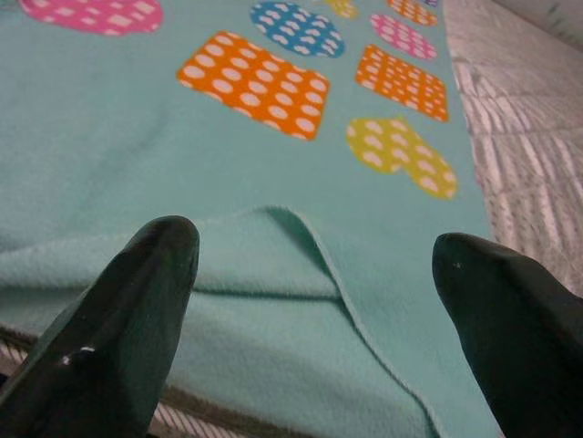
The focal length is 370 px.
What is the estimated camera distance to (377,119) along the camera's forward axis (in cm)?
41.8

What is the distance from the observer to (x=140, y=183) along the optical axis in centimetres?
24.2

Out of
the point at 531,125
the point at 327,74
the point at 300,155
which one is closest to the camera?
the point at 300,155

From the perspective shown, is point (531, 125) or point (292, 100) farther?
point (531, 125)

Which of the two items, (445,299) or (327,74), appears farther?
(327,74)

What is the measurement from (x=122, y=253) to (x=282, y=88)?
1.111ft

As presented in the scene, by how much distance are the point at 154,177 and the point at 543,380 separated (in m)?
0.238

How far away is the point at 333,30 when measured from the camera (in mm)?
531

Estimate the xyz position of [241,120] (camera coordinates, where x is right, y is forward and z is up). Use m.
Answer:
(-0.047, 0.323, 0.085)

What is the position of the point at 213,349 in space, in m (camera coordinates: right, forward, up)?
(-0.045, 0.203, -0.073)

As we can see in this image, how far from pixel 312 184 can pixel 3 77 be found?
23.0 centimetres

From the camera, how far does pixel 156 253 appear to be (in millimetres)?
76

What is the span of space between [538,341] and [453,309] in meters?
0.030

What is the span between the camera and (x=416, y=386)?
21.7cm

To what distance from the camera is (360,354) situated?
8.58 inches

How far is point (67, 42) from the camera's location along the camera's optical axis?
0.985ft

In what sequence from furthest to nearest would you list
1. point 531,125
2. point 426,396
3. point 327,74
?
point 531,125 → point 327,74 → point 426,396

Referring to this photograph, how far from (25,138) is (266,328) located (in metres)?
0.190

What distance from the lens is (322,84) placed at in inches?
16.54

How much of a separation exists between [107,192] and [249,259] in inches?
3.84

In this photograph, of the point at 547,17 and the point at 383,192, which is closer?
the point at 383,192

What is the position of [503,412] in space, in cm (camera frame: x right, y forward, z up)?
(4.0, 7.2, -3.8)

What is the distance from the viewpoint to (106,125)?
0.261 metres
